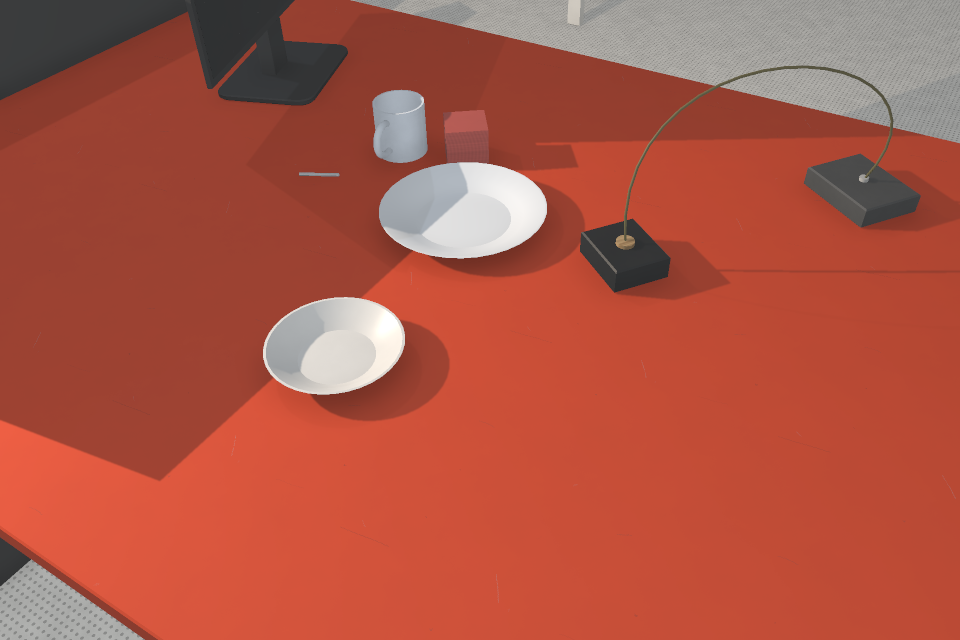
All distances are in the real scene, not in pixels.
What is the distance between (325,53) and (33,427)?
2.906ft

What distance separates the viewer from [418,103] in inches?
49.69

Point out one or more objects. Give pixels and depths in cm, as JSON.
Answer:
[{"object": "plate", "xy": [334, 345], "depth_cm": 96.6}]

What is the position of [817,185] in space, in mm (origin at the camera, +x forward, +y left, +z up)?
(1169, -462, 184)

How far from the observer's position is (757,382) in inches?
35.99

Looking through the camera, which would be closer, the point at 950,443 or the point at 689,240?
the point at 950,443

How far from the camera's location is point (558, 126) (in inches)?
52.44

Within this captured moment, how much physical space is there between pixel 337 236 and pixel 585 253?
32.6cm

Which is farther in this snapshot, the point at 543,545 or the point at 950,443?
the point at 950,443

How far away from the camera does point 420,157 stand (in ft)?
4.17

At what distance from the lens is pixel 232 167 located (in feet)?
4.14

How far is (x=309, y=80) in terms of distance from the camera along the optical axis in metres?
1.45

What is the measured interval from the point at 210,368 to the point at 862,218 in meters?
0.83

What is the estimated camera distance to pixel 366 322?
98.4 cm

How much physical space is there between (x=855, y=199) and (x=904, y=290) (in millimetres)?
154

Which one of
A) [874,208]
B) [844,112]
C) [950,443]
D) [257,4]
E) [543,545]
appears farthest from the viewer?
[844,112]

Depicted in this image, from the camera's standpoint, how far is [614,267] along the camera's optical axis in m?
1.01

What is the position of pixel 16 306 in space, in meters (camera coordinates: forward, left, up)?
(1.036, 0.562, 0.016)
